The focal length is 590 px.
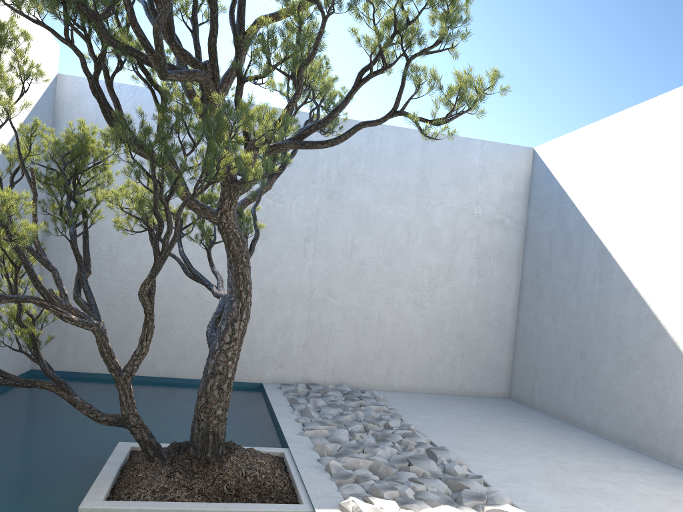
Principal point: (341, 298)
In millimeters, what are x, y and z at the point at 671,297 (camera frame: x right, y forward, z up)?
(2406, 4294, 13)

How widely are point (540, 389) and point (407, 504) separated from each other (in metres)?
3.50

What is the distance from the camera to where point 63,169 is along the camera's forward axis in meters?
3.16

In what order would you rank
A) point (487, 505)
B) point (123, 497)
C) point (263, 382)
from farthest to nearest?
1. point (263, 382)
2. point (487, 505)
3. point (123, 497)

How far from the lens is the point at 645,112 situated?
4.74 m

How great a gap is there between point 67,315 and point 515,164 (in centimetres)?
514

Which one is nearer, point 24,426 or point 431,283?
point 24,426

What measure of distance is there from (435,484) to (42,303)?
2.09 m

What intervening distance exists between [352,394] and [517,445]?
6.01 ft

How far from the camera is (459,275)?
632 cm

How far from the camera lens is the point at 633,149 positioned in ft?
15.9

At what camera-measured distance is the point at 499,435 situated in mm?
4584

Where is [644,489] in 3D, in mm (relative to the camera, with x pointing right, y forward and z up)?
(1789, 3482, -1127)

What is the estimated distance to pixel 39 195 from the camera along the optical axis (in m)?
5.26

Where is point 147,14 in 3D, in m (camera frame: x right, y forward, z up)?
(-0.96, 2.91, 1.40)

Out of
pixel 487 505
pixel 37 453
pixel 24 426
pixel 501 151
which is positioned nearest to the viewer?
pixel 487 505

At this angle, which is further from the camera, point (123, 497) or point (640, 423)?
point (640, 423)

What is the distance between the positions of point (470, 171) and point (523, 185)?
0.63 meters

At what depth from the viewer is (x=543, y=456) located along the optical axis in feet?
13.3

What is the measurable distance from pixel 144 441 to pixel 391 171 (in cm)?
410

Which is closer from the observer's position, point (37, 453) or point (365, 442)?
point (37, 453)

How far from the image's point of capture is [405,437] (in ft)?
13.5

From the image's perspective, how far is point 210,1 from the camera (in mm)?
2283
